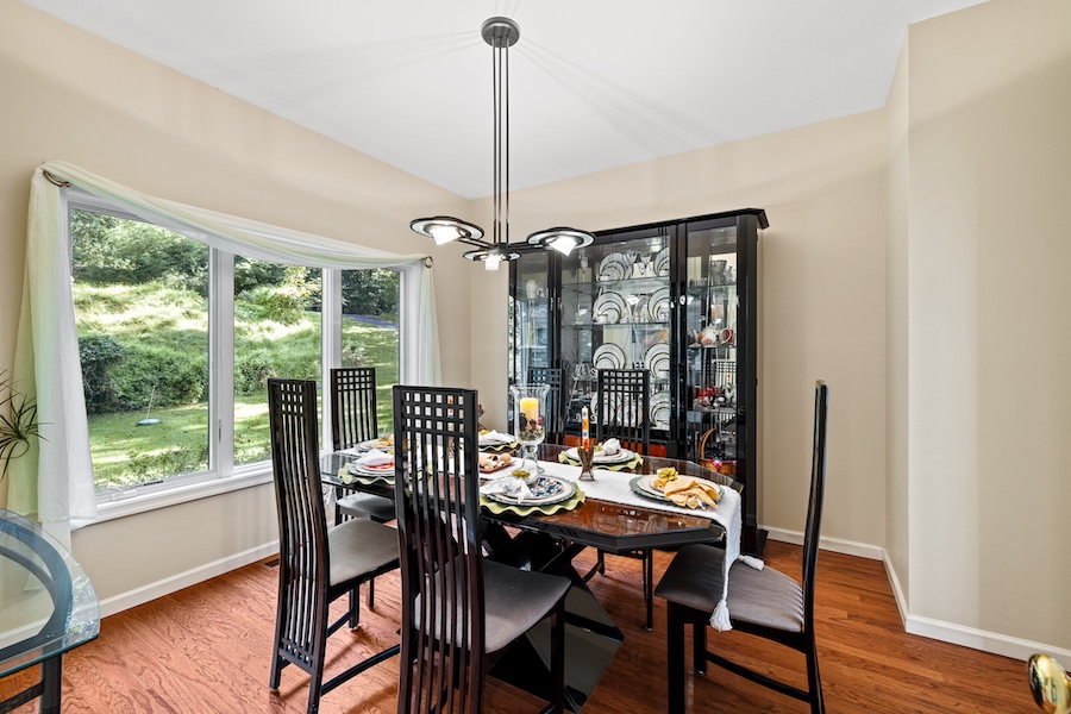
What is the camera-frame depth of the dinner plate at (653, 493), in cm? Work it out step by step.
Edge pixels: (629, 484), (724, 492)
Actual size parallel to the image plane ≈ 35.1 cm
Apparent size = √((724 - 629)² + (492 - 484)²) = 95 px
Focal length ≈ 470 px
Distance from the camera = focal length · actual size / apparent size = 470 · 35.1 / 95 = 173.7 cm
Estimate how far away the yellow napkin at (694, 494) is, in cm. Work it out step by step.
Edge pixels: (663, 487), (719, 498)
Actual size parallel to the image plane ≈ 19.8 cm
Apparent size = √((719 - 663)² + (498 - 487)²) = 57 px
Distance from the camera = focal length · actual size / apparent size = 470 · 19.8 / 57 = 163.3 cm
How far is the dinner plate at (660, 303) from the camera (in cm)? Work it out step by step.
Edge pixels: (659, 289), (659, 322)
Actual size parallel to the image plane ≈ 22.9 cm
Apparent size = 322 - 289 = 33 px
Distance from the camera = focal length · actual size / apparent size = 470 · 22.9 / 33 = 326.2 cm
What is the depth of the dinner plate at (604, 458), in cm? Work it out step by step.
Edge pixels: (560, 456), (640, 456)
Actual size parallel to the image plane ≈ 37.4 cm
Apparent size = 640 - 560 = 80 px
Distance from the camera = focal length · actual size / apparent size = 470 · 37.4 / 80 = 219.7 cm
